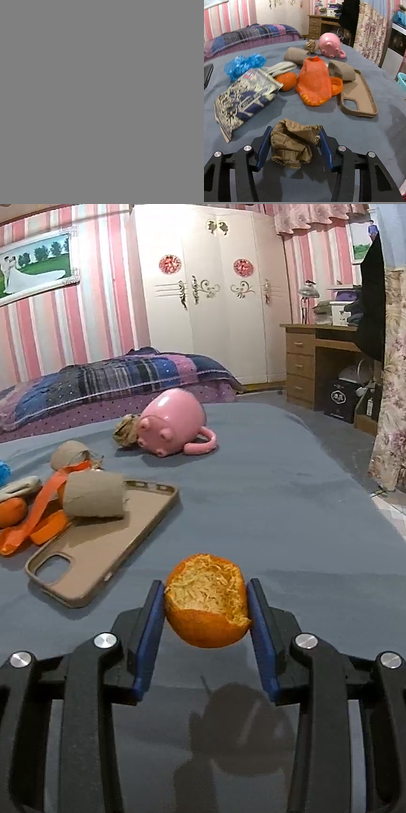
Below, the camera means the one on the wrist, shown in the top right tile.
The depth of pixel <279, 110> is 154mm.
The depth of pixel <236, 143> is 109mm.
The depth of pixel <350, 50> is 402mm.
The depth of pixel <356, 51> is 414mm.
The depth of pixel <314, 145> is 119mm.
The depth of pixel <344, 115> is 155mm.
